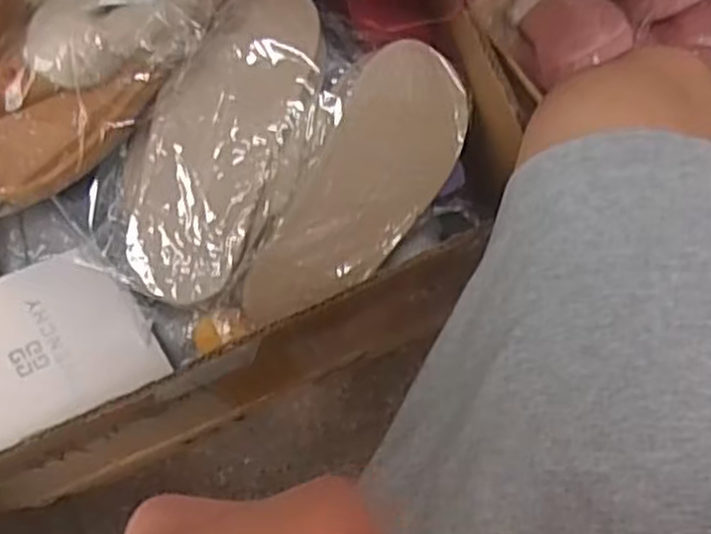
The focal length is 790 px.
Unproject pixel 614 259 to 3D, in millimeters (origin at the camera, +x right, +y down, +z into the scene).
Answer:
(119, -3, 363)

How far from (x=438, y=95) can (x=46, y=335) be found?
0.37m

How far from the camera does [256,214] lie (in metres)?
0.60

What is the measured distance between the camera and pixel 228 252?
594 mm

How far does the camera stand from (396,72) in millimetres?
607

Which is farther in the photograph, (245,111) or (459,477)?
(245,111)

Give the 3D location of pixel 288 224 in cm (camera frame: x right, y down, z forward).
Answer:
(-5.2, -3.2, 60.4)

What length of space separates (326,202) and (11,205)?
8.99 inches

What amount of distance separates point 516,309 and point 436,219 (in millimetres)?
292

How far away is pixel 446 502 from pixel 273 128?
12.06 inches

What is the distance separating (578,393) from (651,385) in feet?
0.10

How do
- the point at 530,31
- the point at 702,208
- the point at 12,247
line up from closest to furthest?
1. the point at 702,208
2. the point at 12,247
3. the point at 530,31

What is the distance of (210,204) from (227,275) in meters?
0.05

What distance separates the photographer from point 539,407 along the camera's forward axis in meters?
0.37

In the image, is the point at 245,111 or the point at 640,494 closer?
the point at 640,494

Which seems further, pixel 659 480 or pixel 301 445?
pixel 301 445

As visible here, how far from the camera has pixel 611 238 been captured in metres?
0.37

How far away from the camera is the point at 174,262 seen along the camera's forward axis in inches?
23.23

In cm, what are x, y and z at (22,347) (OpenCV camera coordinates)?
(-26.7, 6.5, 63.3)

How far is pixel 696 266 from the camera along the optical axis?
14.05 inches

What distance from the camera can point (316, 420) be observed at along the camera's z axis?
3.099 ft

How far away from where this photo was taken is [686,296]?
1.155ft

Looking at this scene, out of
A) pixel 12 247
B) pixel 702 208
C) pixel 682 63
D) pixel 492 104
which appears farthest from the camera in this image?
pixel 12 247
